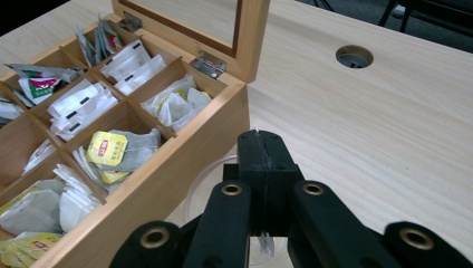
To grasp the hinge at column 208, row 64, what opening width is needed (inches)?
~0.7 inches

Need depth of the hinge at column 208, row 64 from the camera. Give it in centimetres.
~24.3 centimetres

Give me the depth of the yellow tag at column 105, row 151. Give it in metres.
~0.211 metres

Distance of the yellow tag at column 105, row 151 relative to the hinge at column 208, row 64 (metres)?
~0.125 metres

